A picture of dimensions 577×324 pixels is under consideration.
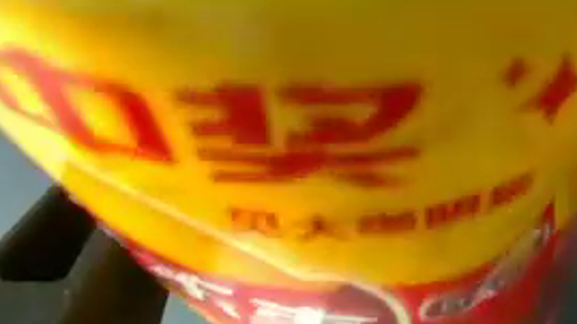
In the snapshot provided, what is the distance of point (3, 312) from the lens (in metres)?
0.083

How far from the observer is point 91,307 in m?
0.086

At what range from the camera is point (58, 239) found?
9.3cm

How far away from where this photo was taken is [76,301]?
84 millimetres
